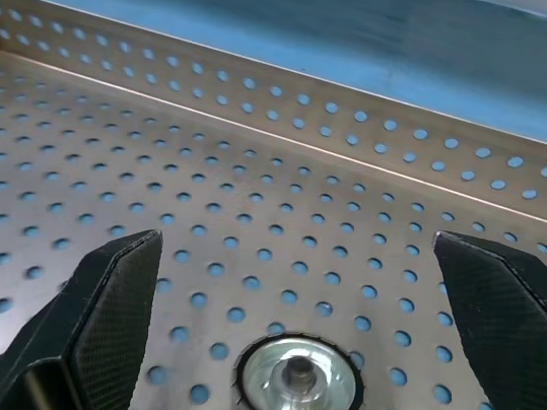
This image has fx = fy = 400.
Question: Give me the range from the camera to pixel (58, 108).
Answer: ~21.3cm

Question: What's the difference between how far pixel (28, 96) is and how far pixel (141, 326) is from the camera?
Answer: ~13.4cm

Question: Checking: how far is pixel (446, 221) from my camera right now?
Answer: ~19.7cm

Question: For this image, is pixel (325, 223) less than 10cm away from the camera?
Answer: No

